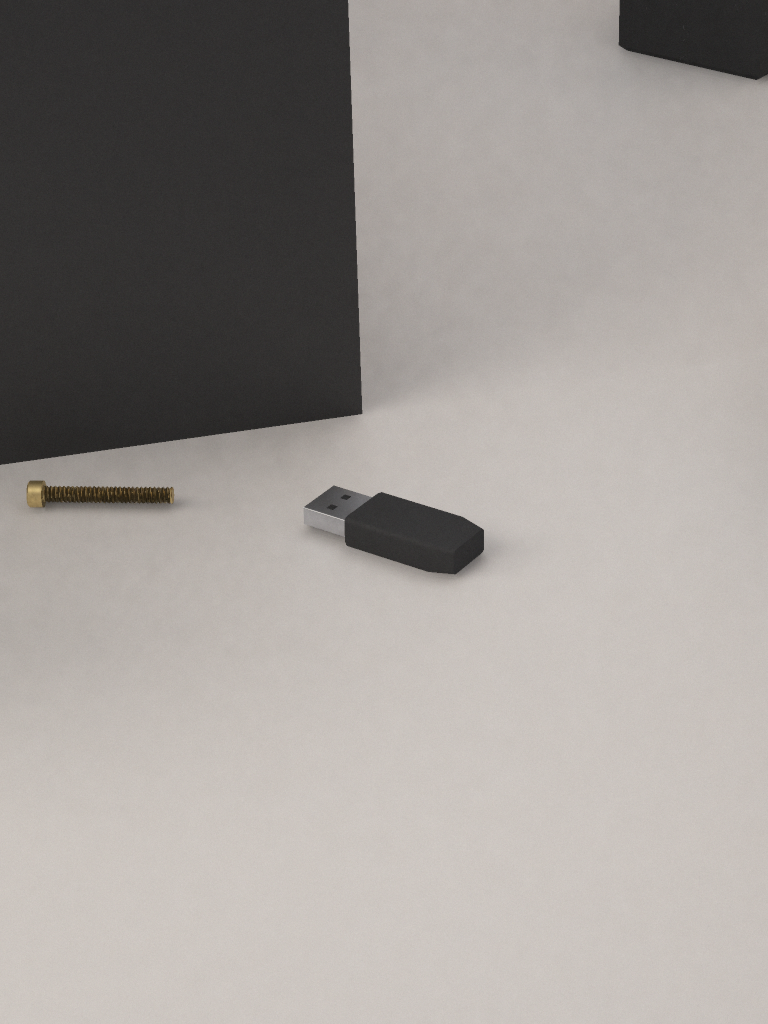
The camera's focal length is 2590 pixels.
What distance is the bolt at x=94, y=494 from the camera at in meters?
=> 0.587
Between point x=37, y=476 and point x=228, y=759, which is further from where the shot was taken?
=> point x=37, y=476
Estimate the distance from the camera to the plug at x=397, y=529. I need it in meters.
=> 0.562
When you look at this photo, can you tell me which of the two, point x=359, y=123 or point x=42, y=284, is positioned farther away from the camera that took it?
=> point x=359, y=123
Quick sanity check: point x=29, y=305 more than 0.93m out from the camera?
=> no
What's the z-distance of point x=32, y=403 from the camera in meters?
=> 0.603
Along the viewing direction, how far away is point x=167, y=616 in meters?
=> 0.548
